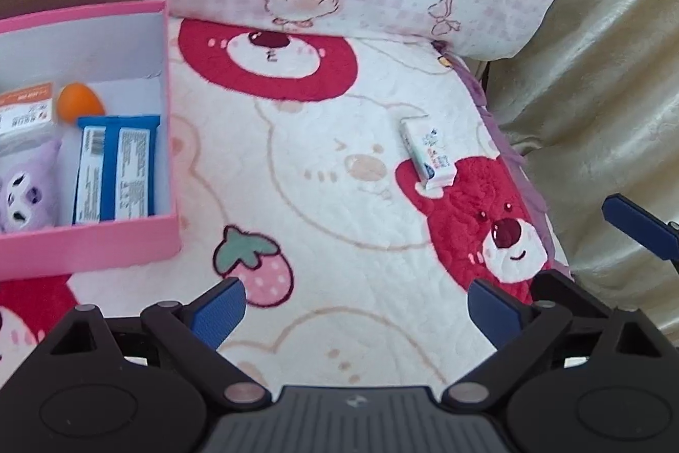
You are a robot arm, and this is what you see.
1. With the small white packet as the goal, is the required motion of the pink box at pixel <69, 254> to the left or to the right in the image?
right
2. With the small white packet as reference, answer right or left: where is the blue-and-white pack in the image?
left
3. To put the small white packet at the pink box at pixel <69, 254>, which way in the frame must it move? Answer with up or down.
down
